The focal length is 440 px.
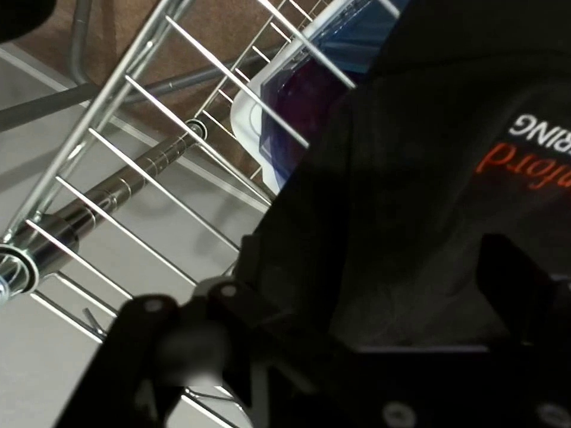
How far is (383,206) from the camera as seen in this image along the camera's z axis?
0.159 m

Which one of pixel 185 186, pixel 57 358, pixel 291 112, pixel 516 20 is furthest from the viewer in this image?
pixel 185 186

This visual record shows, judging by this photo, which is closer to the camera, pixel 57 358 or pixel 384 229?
pixel 384 229

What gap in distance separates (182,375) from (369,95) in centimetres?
10.8

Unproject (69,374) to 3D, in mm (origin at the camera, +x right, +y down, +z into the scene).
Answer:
(-268, 200, 547)

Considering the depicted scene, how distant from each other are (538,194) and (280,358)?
118 millimetres

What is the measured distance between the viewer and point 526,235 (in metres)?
0.166

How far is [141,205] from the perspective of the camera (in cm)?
92.4

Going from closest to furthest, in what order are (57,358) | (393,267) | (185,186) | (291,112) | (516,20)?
(516,20) < (393,267) < (291,112) < (57,358) < (185,186)

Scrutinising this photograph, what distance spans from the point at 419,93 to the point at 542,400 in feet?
0.347

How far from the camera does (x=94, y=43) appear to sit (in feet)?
3.711

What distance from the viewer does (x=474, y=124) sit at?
0.141 meters

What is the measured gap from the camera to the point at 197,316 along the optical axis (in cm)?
11.5

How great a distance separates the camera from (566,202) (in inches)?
6.11

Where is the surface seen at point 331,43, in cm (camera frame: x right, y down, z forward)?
(3.5, -13.3, 33.8)

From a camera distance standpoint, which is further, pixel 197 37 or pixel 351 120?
pixel 197 37

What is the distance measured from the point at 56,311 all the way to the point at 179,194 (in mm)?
836

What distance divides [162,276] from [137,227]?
0.433ft

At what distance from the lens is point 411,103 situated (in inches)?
5.88

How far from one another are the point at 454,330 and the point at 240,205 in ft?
3.332

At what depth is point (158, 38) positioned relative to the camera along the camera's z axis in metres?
0.182

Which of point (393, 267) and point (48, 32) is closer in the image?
point (393, 267)

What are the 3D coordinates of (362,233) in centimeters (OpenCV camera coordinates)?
(2.9, 0.7, 16.2)
